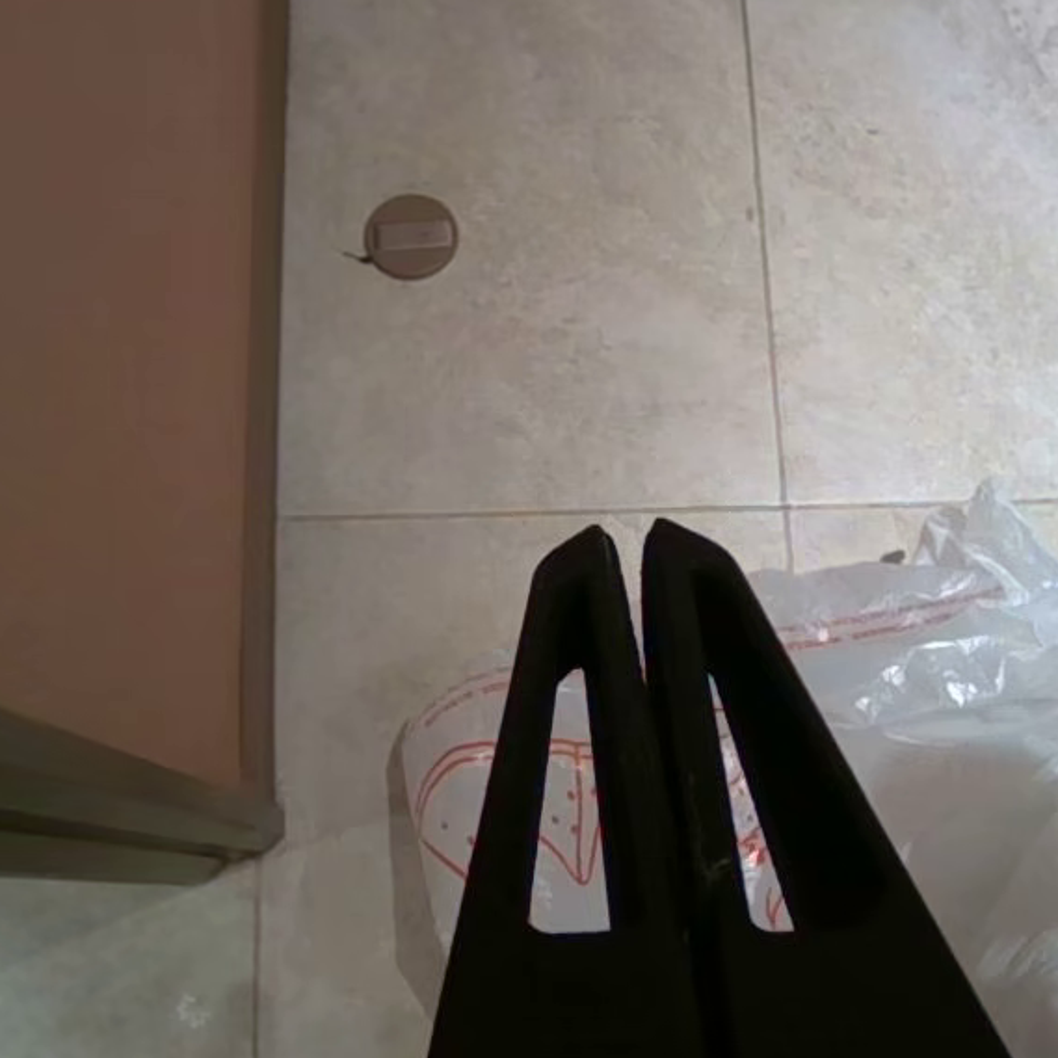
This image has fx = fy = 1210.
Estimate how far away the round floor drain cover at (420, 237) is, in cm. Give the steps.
Real size ≈ 5.6 cm
Opposite edges: (365, 237), (456, 237)
Size in pixels = 456 − 365 = 91 px
Distance = focal length × real size / size in pixels = 1210 × 5.6 / 91 = 74.5 cm
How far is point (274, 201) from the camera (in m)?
0.73
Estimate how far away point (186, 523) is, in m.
0.52
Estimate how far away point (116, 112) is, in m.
0.45
